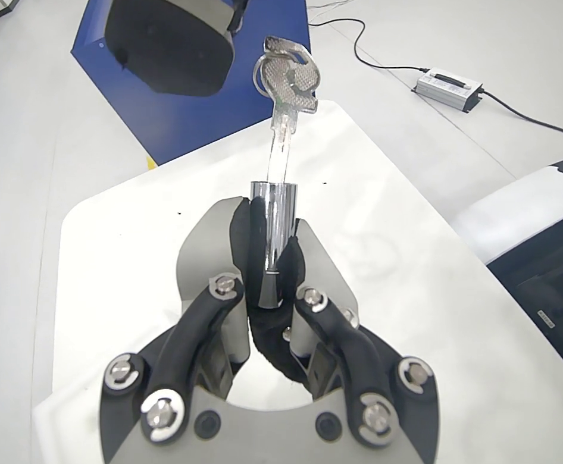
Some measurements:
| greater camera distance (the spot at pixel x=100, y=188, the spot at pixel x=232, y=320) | The spot at pixel x=100, y=188. |
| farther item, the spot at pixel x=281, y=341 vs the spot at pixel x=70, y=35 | The spot at pixel x=70, y=35. |
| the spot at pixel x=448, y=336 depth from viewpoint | 327mm. |
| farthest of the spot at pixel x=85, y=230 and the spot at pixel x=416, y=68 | The spot at pixel x=416, y=68. |
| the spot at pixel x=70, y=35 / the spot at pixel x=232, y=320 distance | 4035mm. |
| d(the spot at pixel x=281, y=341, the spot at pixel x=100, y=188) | 1676mm. |
